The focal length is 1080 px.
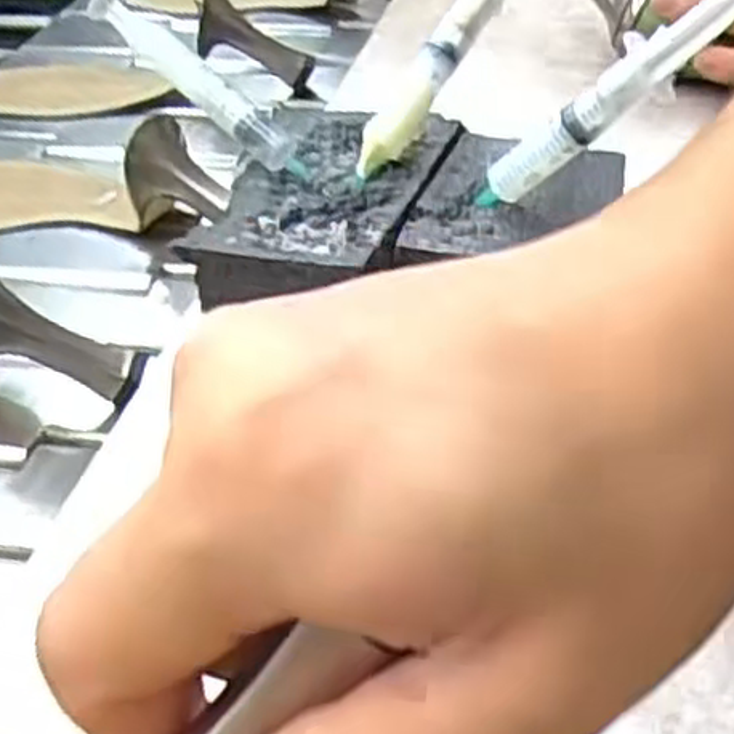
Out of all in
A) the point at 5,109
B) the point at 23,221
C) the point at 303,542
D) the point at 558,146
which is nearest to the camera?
the point at 303,542

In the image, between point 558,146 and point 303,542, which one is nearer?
point 303,542

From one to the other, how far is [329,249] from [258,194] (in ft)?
0.149

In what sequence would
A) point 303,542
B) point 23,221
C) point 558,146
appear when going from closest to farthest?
point 303,542
point 558,146
point 23,221

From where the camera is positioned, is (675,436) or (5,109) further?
(5,109)

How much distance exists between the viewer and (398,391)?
0.153 meters

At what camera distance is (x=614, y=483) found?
0.493 feet

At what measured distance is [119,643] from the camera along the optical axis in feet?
0.528

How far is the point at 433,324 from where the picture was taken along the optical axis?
0.534ft

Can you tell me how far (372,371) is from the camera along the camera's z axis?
155 millimetres

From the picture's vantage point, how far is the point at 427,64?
1.532ft

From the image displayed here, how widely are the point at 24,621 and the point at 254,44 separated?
43.8cm

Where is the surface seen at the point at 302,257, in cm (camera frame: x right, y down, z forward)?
(-2.3, -4.1, 42.2)

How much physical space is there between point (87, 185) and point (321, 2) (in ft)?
0.939

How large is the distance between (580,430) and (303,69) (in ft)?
2.042

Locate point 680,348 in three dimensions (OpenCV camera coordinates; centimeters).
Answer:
(4.9, -0.3, 16.3)

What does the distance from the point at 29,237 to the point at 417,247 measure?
0.290 meters

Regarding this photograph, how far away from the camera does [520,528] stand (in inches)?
5.68

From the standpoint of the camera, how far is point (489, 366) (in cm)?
15.7

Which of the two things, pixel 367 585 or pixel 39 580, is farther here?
pixel 39 580

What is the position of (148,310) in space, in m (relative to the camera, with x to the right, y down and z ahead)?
(-0.108, -0.028, 0.574)

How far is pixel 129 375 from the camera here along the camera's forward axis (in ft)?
1.606

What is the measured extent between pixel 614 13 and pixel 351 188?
215 mm
